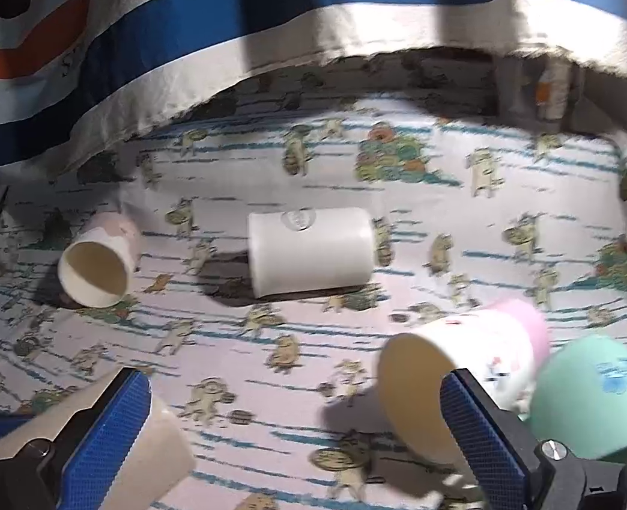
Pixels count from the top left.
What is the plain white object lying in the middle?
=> A white cup
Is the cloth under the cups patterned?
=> Yes, the cloth has a printed pattern.
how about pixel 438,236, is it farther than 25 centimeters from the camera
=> yes
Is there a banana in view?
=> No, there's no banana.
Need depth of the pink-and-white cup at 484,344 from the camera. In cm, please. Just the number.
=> 17.2
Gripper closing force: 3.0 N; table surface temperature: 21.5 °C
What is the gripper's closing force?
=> The gripper's closing force is 3.0 N.
